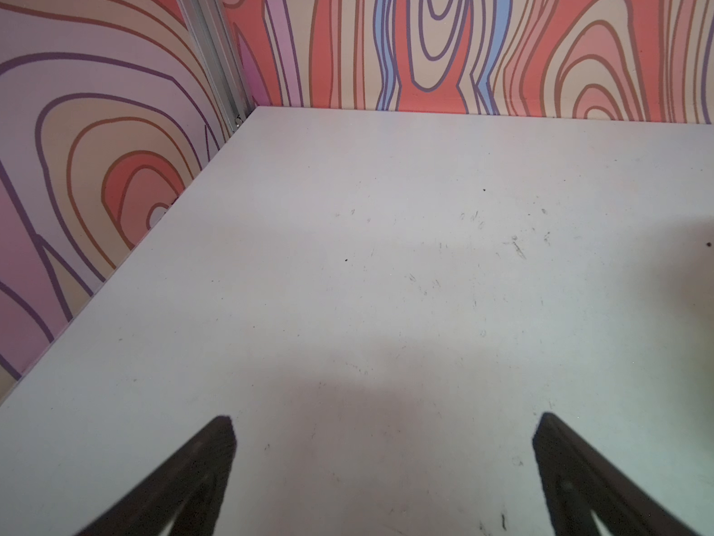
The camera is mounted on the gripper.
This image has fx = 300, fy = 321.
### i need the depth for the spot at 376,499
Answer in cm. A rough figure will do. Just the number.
14

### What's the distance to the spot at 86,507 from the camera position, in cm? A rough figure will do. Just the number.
16

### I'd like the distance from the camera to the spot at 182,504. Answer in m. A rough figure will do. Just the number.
0.08

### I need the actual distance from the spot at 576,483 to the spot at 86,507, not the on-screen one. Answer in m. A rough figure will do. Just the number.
0.21

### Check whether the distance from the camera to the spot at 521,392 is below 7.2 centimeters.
nope

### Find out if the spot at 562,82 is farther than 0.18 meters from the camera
yep

